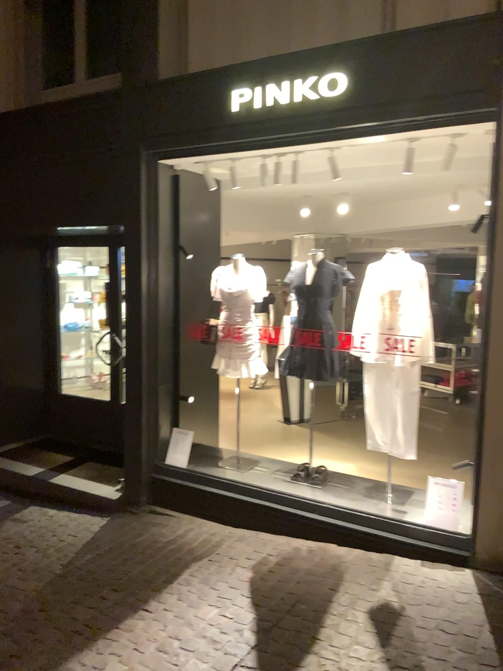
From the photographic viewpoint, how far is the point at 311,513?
152 inches

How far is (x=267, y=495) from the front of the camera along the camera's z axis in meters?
4.07

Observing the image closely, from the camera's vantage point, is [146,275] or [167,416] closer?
[146,275]

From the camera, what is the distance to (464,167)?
3.97 m

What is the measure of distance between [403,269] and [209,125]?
1705 mm

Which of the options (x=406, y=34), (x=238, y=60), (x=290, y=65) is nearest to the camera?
(x=406, y=34)

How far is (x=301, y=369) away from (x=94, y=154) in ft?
8.13

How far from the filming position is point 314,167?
4.25 m

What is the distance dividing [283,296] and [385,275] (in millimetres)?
795

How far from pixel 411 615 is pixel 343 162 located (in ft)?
9.76

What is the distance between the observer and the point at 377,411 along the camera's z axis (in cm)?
395

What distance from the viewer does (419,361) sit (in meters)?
3.87

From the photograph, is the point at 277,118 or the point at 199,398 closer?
the point at 277,118

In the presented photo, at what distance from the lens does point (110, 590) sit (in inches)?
128

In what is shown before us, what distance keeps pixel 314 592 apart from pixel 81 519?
6.72 feet

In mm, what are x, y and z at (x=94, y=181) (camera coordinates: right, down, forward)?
(-1311, -1236, 4695)

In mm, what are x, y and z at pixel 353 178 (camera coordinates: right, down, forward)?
(818, -1187, 4430)

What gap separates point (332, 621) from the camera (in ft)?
9.22

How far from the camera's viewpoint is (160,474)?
4.50m

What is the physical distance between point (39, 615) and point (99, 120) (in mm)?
3604

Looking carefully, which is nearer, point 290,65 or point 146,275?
point 290,65

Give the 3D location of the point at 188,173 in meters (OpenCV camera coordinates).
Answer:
(-0.52, -1.30, 4.70)

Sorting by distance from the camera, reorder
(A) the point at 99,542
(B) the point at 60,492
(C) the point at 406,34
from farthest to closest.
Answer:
(B) the point at 60,492
(A) the point at 99,542
(C) the point at 406,34
